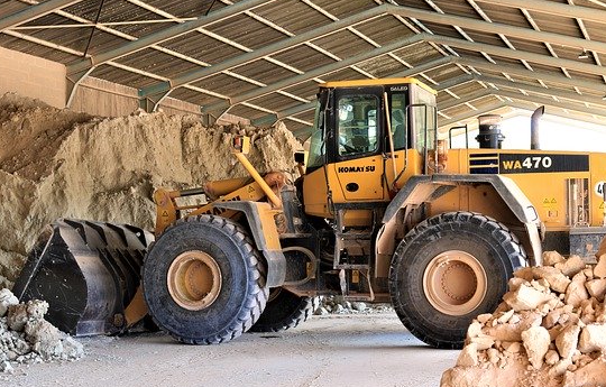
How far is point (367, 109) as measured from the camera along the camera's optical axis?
1216cm

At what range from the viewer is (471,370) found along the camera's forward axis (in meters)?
5.09

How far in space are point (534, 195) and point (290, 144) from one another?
9.31m

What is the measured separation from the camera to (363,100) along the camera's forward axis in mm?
12171

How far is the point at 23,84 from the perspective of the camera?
2100cm

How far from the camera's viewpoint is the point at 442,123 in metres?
42.0

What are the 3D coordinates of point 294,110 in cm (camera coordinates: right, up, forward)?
(-27, 264, 3299)

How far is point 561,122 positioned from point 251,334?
3346cm

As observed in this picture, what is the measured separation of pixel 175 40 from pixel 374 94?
39.5 feet

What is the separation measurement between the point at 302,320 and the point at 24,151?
18.0ft

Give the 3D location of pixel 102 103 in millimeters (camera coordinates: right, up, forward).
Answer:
(-4696, 2104, 24361)

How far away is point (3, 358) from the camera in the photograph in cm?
1006

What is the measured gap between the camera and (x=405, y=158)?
1202 centimetres

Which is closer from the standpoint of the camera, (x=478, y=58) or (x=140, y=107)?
(x=140, y=107)

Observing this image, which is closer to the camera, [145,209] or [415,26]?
[145,209]

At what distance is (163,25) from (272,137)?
358 cm

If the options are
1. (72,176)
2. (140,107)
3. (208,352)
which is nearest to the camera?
(208,352)

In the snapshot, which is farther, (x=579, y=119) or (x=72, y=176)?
(x=579, y=119)

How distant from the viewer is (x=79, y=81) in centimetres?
2269

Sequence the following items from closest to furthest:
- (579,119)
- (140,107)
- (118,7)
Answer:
1. (118,7)
2. (140,107)
3. (579,119)

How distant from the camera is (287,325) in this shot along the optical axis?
1409 cm

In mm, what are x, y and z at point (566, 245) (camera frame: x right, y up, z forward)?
(3085, -605, 12113)

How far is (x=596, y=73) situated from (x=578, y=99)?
25.9 feet
